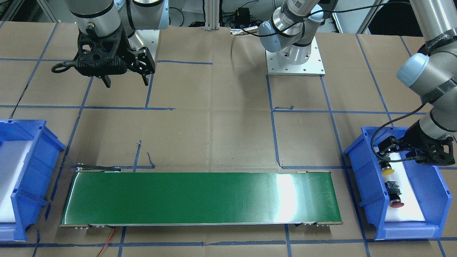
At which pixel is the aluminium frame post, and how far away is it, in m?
(212, 7), 1.089 m
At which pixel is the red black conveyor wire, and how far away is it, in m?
(113, 228), 0.732 m
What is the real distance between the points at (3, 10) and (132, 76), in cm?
227.7
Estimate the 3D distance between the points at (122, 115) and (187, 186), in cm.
40.9
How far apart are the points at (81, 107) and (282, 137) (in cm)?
77.5
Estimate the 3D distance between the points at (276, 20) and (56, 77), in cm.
89.3
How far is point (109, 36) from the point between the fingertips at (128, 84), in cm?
17.5
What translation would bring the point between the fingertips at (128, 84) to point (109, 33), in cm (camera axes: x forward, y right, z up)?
-16.8, 3.3, 6.3
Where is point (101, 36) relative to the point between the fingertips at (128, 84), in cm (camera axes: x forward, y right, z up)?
-17.4, 2.2, 5.5
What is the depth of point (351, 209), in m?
0.805
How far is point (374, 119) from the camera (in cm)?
99.1
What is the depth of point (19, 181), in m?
0.669
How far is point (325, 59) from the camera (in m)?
1.150
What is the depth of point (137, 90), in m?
1.005
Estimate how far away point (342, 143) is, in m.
0.926
